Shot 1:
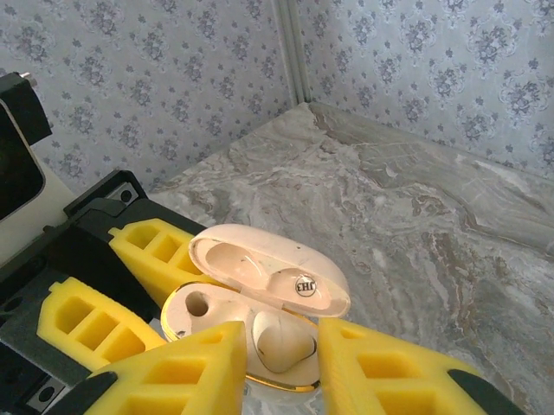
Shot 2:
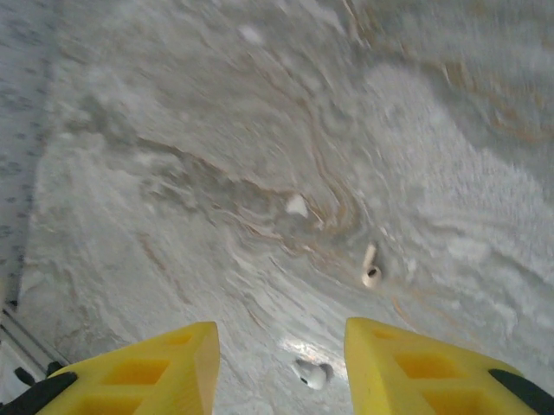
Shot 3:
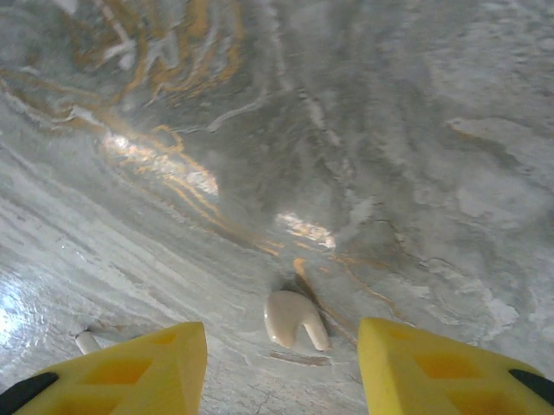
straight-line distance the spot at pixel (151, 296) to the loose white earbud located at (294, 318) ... 57 millimeters
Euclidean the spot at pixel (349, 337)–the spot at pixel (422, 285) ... 35 millimeters
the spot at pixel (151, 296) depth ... 131 millimeters
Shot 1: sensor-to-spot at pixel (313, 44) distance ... 723 millimeters
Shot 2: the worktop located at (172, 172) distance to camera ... 384 millimeters
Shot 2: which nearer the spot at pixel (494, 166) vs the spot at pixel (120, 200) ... the spot at pixel (494, 166)
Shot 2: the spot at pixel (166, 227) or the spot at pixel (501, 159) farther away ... the spot at pixel (166, 227)
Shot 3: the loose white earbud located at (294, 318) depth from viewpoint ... 114 millimeters
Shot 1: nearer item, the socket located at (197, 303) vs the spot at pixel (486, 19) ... the socket located at (197, 303)
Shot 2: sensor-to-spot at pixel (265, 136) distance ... 316 millimeters
